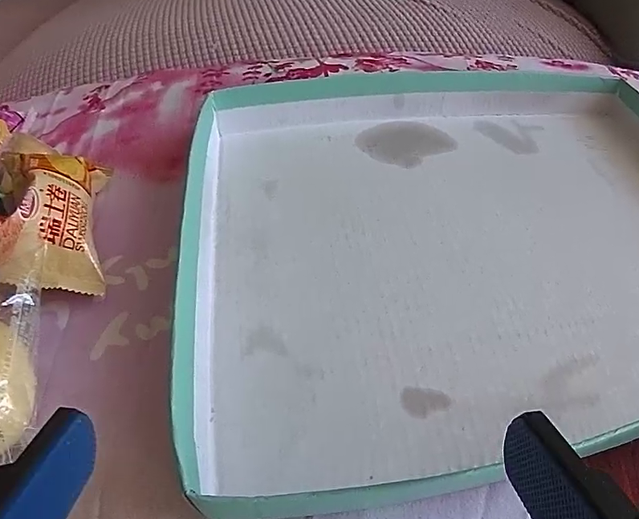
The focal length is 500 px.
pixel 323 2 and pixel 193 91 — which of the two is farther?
pixel 323 2

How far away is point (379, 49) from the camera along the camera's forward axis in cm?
38.9

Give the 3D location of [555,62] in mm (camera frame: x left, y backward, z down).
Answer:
(-202, -364, -168)

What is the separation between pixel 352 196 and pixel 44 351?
0.534 ft

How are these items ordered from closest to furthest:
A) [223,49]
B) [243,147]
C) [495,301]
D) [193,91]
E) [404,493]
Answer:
[404,493] < [495,301] < [243,147] < [193,91] < [223,49]

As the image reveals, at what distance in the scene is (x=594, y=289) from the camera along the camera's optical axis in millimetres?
198

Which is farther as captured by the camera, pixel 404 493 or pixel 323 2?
pixel 323 2

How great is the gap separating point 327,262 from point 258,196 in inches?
2.27

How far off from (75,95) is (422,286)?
321mm

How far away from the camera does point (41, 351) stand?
187mm

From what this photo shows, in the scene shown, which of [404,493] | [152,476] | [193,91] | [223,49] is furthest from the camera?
[223,49]

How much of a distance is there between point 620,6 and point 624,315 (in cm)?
40.9

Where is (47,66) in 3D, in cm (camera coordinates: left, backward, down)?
(27.7, -42.5, -20.1)

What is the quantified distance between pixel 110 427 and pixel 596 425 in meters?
0.18

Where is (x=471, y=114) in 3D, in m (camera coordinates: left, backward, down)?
(-0.098, -0.297, -0.093)

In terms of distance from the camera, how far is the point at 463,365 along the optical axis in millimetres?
177

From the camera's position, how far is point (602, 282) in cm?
20.0

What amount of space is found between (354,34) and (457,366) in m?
0.33

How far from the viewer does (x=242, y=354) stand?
183mm

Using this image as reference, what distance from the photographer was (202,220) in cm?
22.7

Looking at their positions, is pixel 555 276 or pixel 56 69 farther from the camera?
pixel 56 69

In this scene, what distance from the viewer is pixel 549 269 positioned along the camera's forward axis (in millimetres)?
207

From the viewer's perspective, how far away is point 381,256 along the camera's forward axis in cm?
21.6
